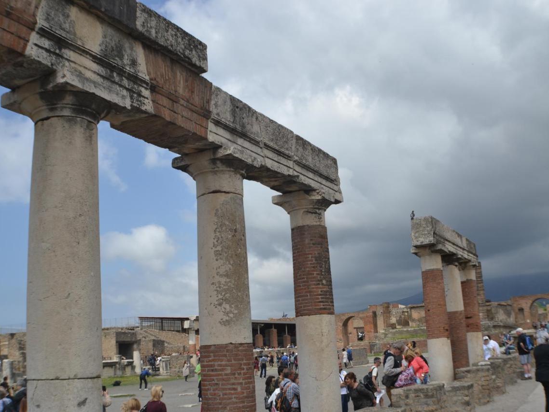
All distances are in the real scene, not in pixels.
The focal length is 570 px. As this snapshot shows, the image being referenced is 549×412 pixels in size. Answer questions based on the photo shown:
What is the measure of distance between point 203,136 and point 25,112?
8.00 feet

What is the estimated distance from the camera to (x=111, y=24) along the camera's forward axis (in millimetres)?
6538

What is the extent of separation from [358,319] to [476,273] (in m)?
22.2

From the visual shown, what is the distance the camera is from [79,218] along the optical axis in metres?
5.75

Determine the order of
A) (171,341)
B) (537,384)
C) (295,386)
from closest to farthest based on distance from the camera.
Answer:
1. (295,386)
2. (537,384)
3. (171,341)

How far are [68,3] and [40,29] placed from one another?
587mm

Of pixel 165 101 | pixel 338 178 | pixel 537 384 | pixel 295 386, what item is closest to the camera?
pixel 165 101

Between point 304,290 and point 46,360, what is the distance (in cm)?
586

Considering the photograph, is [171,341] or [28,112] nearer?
[28,112]

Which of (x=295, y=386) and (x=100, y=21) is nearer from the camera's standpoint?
(x=100, y=21)

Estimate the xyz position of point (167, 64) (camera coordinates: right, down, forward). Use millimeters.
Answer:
(-1390, -1837, 7383)

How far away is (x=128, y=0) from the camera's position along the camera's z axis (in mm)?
6760

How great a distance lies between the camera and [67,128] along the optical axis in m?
5.88

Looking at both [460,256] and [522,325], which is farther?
[522,325]

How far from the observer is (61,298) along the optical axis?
548cm

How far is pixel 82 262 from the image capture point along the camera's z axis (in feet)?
18.7

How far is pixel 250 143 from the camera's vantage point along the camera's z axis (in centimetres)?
893

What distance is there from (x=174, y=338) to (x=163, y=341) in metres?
3.55

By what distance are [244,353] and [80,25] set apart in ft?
15.6

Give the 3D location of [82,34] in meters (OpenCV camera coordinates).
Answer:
(-2.05, -1.84, 6.07)

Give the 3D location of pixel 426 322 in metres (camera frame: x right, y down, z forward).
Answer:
(4.46, 3.41, 16.57)

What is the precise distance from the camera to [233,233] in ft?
27.3

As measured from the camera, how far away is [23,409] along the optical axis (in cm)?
796
